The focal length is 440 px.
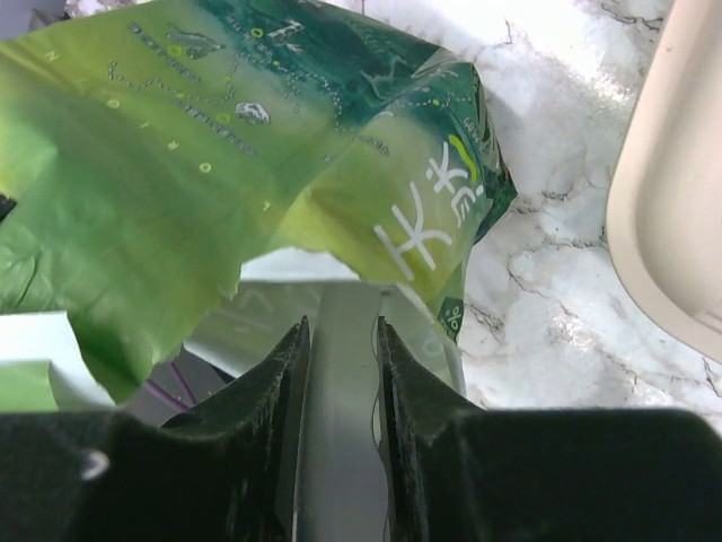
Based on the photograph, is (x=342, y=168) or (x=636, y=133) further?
(x=636, y=133)

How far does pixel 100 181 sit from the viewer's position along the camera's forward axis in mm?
128

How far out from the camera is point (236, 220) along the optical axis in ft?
0.490

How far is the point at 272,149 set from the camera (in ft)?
0.572

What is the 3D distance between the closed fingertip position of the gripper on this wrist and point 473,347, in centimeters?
20.8

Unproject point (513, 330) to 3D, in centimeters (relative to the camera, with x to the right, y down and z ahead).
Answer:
(10.7, 4.1, 31.6)

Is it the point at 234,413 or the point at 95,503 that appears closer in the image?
the point at 95,503

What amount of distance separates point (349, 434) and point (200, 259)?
6.7 centimetres

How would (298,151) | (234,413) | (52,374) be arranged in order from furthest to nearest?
(298,151) > (52,374) > (234,413)

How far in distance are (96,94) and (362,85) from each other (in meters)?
0.114

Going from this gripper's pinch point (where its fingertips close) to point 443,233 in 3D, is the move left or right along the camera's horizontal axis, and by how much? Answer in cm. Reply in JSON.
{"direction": "right", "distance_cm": 3.7}

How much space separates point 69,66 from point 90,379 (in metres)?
0.123

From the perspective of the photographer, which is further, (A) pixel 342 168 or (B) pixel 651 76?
(B) pixel 651 76

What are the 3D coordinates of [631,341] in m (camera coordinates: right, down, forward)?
(0.171, 0.044, 0.281)

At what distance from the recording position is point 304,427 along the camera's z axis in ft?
0.374

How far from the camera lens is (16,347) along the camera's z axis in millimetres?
99

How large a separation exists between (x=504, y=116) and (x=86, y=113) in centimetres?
23.6

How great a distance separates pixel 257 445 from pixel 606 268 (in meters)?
0.271

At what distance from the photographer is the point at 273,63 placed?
8.01 inches

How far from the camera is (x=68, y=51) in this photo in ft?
0.530

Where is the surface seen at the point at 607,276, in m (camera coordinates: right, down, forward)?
(0.155, 0.002, 0.279)

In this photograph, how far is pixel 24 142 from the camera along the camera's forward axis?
0.126 meters

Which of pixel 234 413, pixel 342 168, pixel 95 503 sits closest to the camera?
pixel 95 503

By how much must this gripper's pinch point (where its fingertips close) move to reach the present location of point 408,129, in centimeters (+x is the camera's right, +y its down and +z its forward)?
(2.4, -7.6, 2.5)

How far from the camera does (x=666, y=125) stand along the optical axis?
17.4 cm

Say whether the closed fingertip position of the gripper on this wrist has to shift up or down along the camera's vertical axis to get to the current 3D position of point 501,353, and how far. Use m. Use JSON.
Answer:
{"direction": "down", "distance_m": 0.040}

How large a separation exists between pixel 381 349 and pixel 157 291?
0.204ft
